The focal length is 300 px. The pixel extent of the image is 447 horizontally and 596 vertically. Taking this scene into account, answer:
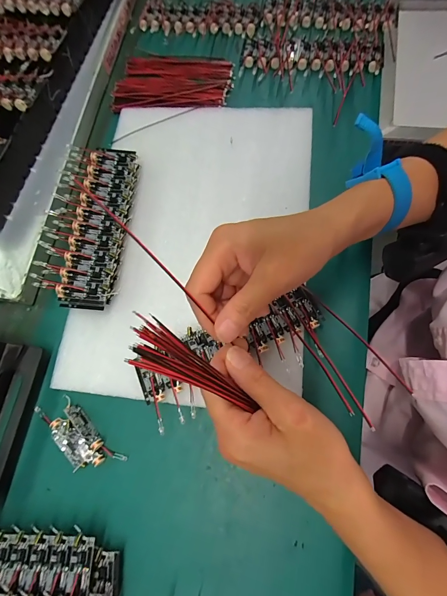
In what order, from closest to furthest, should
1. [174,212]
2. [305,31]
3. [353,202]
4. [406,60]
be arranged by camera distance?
[353,202], [174,212], [305,31], [406,60]

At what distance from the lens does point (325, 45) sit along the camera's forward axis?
0.36 metres

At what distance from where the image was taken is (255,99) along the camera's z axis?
35.3 centimetres

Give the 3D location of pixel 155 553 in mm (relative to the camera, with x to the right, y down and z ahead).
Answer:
(-52, 196, 230)

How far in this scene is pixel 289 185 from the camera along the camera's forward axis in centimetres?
29.7

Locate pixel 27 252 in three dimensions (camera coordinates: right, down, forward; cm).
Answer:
(-19.5, -4.5, 29.7)

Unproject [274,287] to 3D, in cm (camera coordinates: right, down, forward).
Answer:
(2.8, -0.6, 16.8)

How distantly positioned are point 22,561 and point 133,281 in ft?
0.75

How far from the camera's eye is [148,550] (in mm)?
230

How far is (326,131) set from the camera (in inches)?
12.93

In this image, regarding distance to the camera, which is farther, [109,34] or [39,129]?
[109,34]

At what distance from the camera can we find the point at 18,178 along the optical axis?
31.5 centimetres

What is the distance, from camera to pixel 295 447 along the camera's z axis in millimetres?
155

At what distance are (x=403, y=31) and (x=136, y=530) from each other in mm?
1034

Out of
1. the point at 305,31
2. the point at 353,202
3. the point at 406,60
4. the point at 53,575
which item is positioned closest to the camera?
the point at 353,202

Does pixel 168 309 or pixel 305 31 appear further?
pixel 305 31

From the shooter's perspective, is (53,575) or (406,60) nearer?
(53,575)

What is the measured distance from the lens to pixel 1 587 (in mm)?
213

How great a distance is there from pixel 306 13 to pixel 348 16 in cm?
5.2

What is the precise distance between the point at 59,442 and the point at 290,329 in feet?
0.71

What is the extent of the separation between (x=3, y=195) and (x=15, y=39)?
0.619 feet

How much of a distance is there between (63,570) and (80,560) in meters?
0.01

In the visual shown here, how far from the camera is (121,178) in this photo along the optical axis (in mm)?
301
